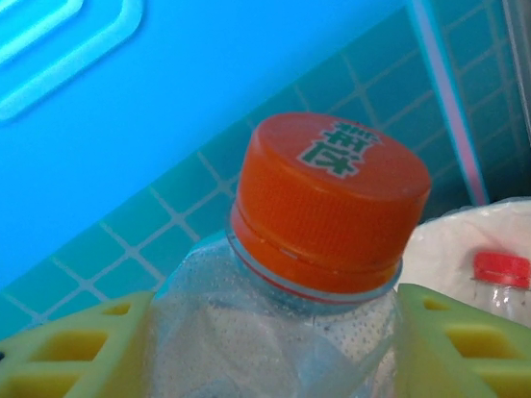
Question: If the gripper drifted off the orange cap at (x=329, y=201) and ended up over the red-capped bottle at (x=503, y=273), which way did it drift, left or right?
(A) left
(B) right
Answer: (B)

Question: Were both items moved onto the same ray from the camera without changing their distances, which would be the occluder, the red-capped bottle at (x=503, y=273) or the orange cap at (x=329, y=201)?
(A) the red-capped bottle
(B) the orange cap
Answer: (B)

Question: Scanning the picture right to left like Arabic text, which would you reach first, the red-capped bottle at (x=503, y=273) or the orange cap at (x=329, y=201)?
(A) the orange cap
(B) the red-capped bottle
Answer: (B)

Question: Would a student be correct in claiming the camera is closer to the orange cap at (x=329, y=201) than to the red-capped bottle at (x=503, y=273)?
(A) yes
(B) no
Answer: (A)

